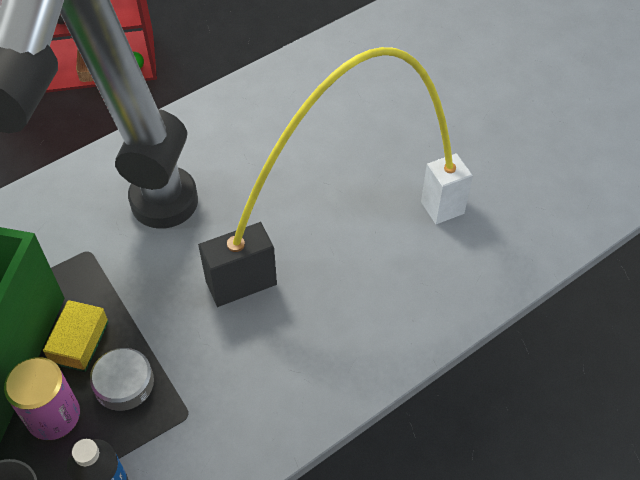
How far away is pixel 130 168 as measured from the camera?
1.284 metres

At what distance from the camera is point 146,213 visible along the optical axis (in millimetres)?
1363

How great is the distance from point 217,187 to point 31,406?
1.639ft

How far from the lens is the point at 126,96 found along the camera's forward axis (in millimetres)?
1184

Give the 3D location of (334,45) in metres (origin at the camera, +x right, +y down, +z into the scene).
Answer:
(0.028, -0.373, 1.640)

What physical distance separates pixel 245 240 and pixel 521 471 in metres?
1.004

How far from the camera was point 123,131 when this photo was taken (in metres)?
1.241

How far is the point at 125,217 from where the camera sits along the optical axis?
1.401 m

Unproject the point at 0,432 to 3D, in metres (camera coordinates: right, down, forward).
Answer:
(-0.437, 0.263, 1.170)

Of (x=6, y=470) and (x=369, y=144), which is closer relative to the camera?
(x=6, y=470)

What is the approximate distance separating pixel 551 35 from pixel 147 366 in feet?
3.297

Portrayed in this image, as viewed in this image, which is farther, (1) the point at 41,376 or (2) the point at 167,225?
(2) the point at 167,225

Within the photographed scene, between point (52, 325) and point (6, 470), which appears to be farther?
point (52, 325)

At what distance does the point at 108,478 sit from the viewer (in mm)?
1061

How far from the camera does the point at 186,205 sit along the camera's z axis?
1.373m

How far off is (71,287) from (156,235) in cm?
15.6

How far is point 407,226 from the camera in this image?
1390 millimetres

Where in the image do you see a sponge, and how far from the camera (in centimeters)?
[76,335], 122.6 centimeters
